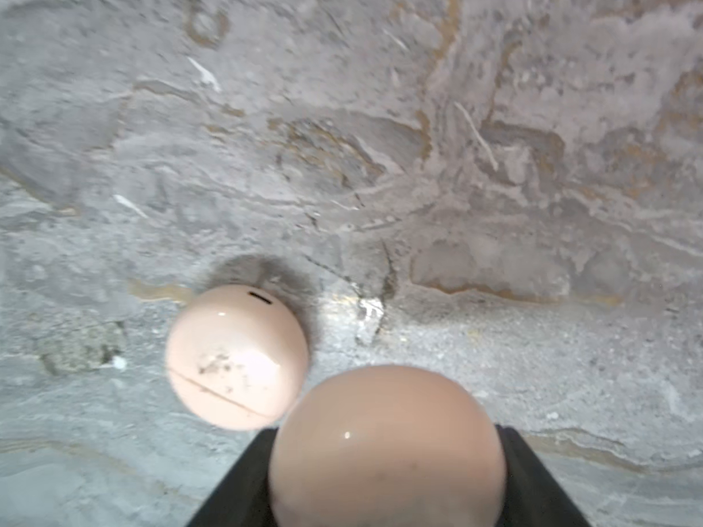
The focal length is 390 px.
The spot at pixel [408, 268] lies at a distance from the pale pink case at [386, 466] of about 7 cm.
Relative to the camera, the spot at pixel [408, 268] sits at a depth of 13 cm.
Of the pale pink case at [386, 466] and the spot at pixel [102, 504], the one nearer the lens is the pale pink case at [386, 466].
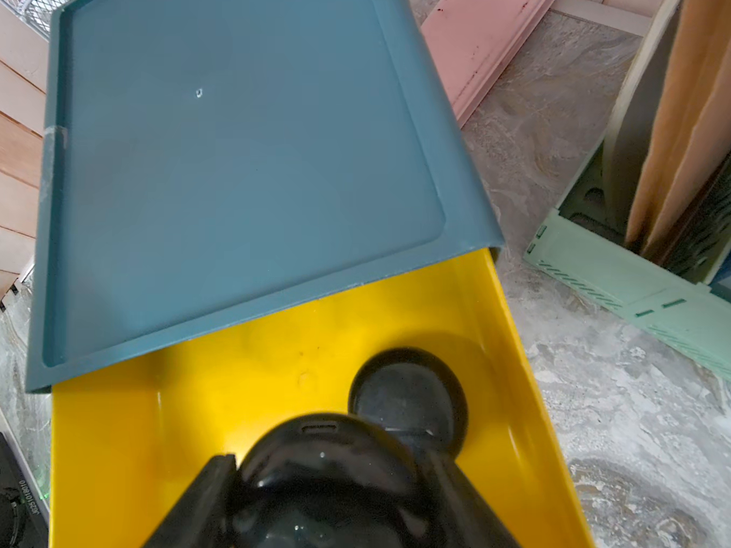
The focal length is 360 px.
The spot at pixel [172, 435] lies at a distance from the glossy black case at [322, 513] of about 15 cm.
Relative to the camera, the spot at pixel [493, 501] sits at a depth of 14 cm.
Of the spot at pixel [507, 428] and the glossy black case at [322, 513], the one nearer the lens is the glossy black case at [322, 513].
